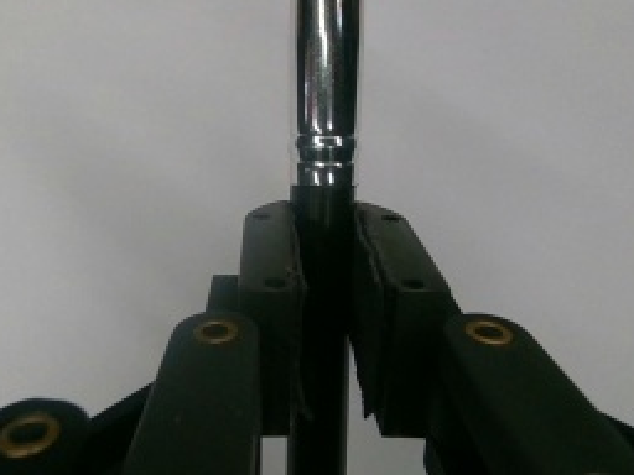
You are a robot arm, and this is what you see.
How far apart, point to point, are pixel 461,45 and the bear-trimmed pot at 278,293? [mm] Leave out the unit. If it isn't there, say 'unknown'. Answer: unknown
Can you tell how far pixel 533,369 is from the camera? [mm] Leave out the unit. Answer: 64
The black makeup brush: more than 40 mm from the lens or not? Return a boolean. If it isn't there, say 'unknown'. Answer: True
